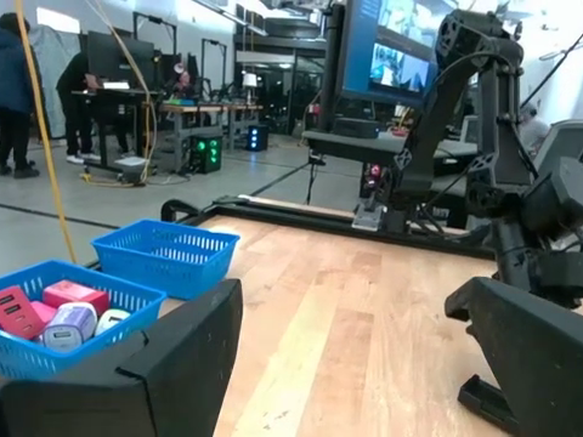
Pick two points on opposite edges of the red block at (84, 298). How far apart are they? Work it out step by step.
Actual size ≈ 5.9 cm
Edge pixels: (44, 291), (108, 303)
Size in the image = √((108 - 44)² + (303 - 291)²) = 65 px
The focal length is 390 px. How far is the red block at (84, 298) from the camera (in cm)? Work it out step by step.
Distance from the camera = focal length · actual size / size in the image = 390 · 5.9 / 65 = 35.4 cm
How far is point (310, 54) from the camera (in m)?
4.737
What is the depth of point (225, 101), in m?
4.701
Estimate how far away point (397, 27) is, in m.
1.220
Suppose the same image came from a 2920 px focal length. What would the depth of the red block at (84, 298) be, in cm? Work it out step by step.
Distance from the camera = focal length · actual size / size in the image = 2920 · 5.9 / 65 = 265.0 cm
